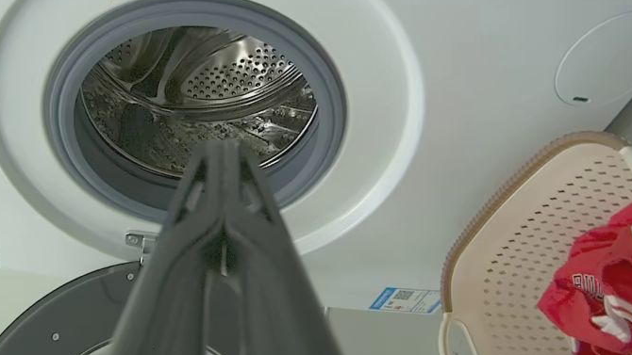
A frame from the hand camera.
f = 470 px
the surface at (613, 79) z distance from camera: 55.5 cm
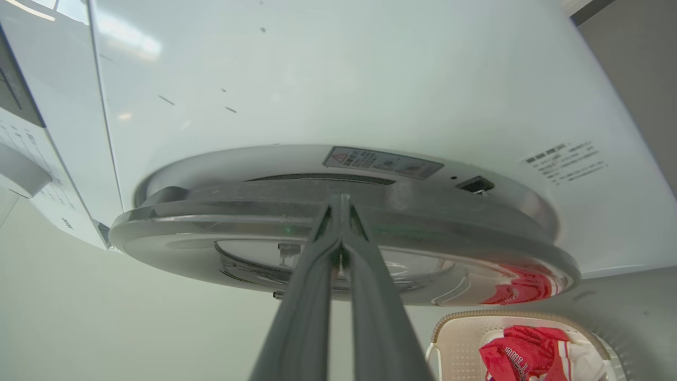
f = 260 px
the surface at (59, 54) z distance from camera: 12.2 cm
